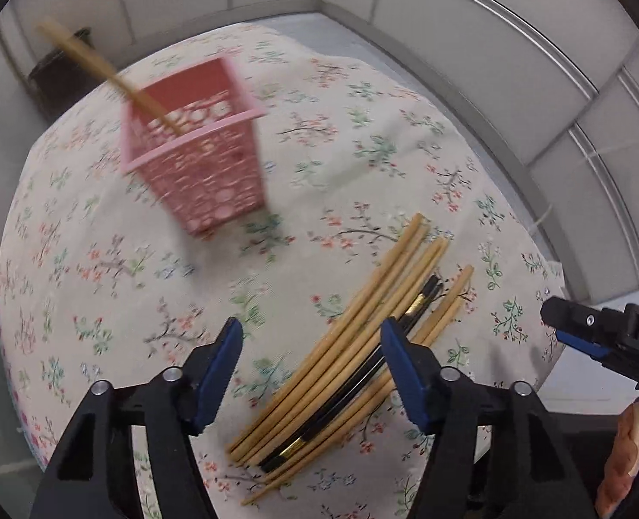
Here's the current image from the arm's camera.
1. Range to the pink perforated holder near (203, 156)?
121 mm
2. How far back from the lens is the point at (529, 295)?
205 mm
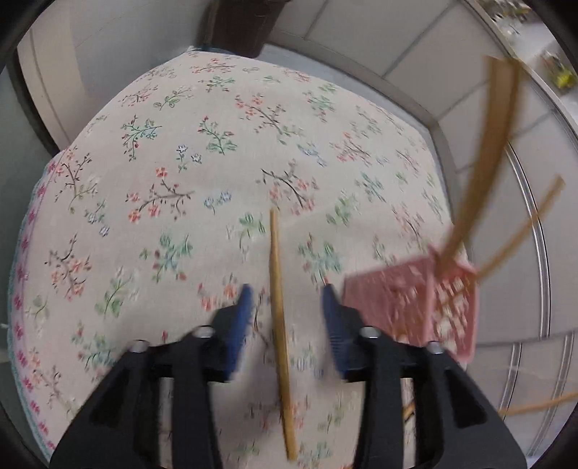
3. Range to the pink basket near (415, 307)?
110 mm
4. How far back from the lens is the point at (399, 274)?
134 mm
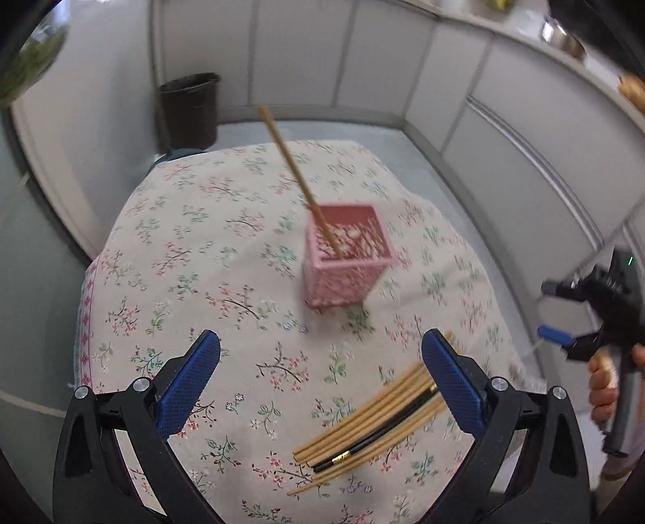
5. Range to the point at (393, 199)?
402 mm
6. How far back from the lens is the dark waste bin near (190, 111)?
678 mm
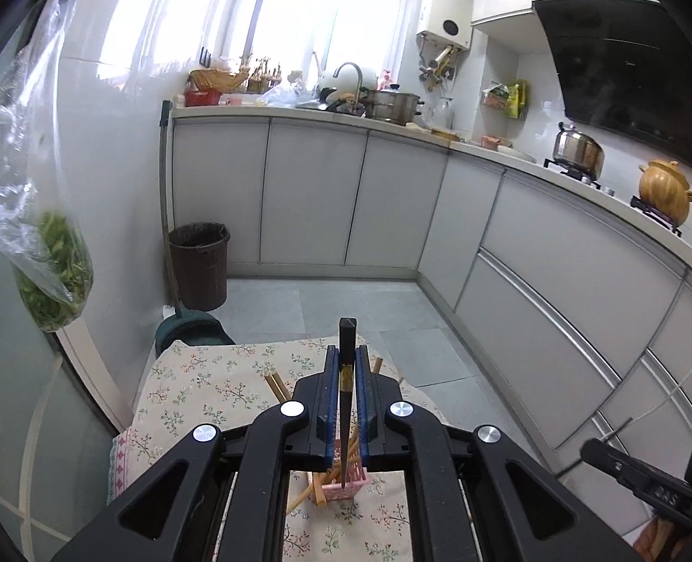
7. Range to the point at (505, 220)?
867 mm
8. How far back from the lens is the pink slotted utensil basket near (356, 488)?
304 mm
